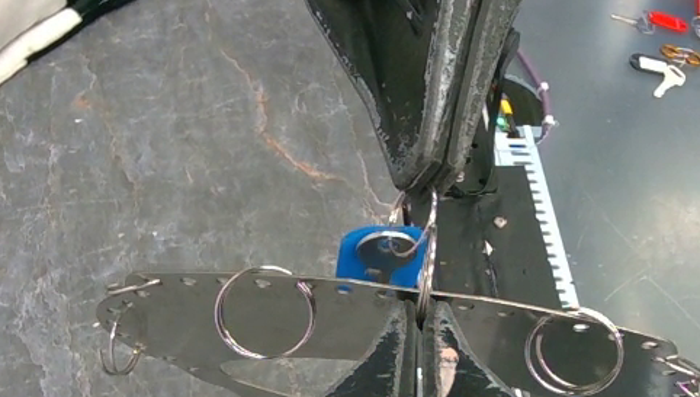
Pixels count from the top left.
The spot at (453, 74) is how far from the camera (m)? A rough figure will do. 0.14 m
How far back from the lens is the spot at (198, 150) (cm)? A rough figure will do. 55 cm
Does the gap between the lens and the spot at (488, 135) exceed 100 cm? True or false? false
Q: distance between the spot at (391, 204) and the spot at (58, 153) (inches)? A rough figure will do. 11 in
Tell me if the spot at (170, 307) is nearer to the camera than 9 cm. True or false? false
